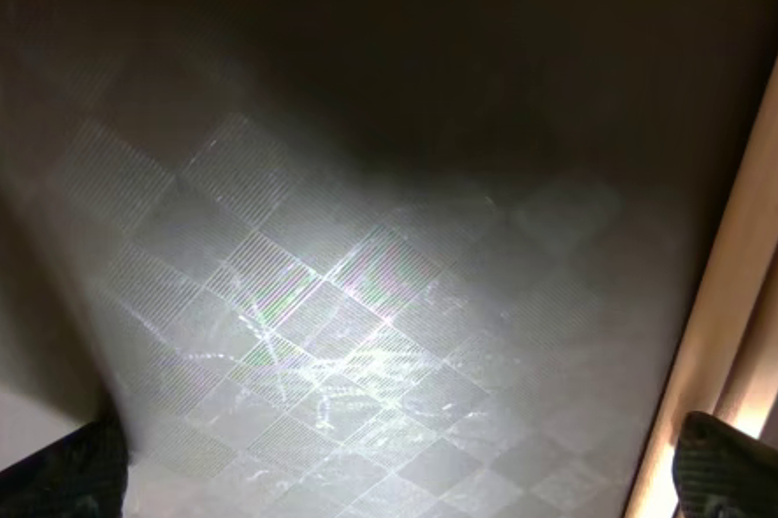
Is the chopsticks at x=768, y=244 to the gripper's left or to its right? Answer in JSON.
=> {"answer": "right"}
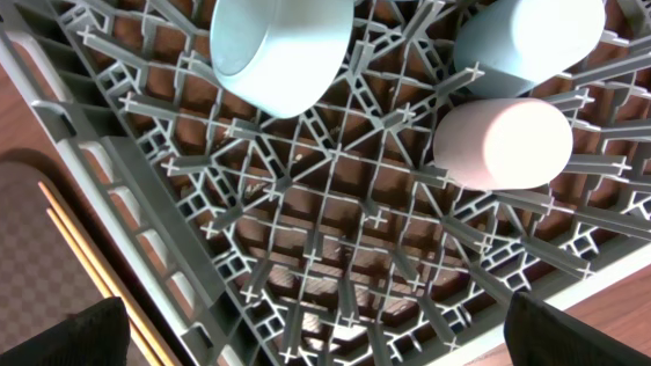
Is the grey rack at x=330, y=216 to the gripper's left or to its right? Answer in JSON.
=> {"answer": "right"}
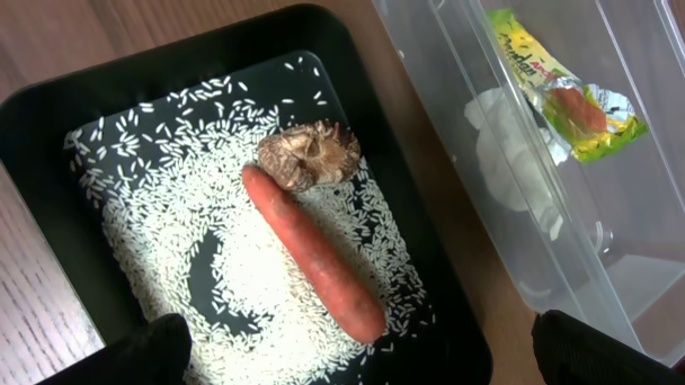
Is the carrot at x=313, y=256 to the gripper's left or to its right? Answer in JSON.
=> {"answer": "left"}
